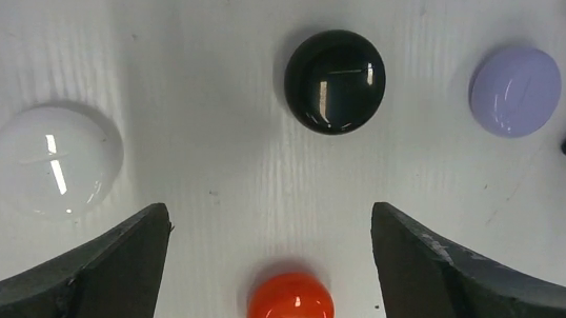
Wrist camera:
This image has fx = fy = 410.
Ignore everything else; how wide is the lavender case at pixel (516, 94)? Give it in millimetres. About 49 millimetres.
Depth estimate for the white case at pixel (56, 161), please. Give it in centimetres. That's 17.3 centimetres.
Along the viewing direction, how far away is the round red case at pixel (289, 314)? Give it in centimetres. Looks like 21.7 centimetres.
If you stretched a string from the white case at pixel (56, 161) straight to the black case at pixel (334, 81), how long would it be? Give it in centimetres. 12.6 centimetres or so.
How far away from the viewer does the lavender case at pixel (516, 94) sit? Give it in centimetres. I'd say 21.3 centimetres.
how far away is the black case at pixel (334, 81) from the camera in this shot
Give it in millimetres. The black case at pixel (334, 81) sits about 186 millimetres away.
